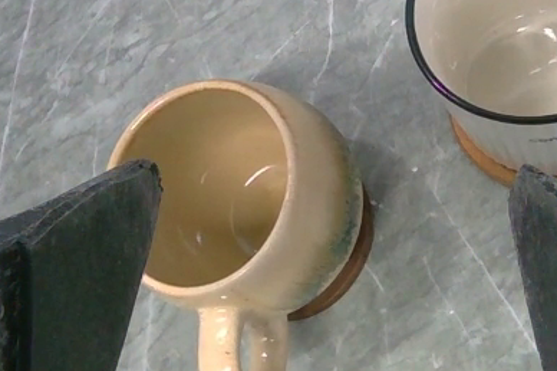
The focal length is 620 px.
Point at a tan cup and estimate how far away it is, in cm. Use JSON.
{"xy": [261, 184], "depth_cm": 32.2}
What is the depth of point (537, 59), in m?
0.284
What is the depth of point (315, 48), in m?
0.354
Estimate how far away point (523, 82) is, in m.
0.293
